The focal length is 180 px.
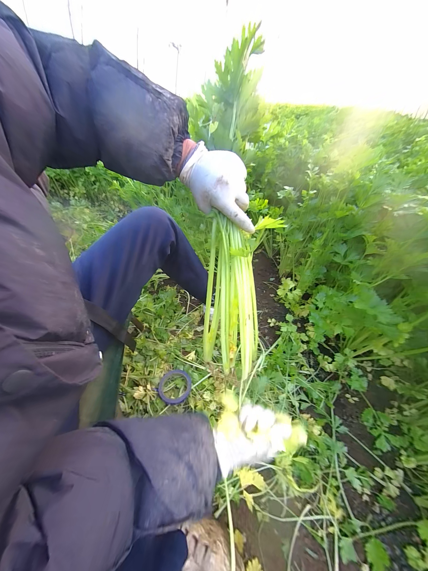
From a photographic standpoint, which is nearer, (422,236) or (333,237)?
(422,236)

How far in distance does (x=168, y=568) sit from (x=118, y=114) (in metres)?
0.617

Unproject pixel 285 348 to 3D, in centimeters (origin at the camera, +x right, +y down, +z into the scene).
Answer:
(26.7, 23.2, 67.4)

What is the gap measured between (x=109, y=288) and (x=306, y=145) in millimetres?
1172

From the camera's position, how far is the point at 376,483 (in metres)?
0.466

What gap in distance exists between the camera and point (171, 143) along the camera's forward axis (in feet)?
0.837

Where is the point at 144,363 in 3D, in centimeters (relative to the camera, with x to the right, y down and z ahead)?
(-23.6, 26.5, 61.9)

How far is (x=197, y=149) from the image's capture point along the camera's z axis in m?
0.285

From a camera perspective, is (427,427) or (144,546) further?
(427,427)

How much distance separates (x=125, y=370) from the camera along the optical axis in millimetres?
597

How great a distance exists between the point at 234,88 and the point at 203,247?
661 mm

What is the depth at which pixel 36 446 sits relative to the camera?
0.145 meters

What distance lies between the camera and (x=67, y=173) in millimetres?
1398

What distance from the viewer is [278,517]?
1.371 ft

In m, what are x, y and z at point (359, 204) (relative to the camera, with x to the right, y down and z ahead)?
(0.406, -0.226, 0.506)

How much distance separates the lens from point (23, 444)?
0.448 feet

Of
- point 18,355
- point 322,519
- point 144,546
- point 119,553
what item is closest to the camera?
point 18,355

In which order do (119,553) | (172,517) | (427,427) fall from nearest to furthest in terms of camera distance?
(119,553) < (172,517) < (427,427)

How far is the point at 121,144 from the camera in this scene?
251mm

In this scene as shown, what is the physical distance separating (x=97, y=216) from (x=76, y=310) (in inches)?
57.30

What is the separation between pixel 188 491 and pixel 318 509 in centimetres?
43.9

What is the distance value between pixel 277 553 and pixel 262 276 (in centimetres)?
88.5

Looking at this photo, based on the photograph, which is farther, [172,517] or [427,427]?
[427,427]
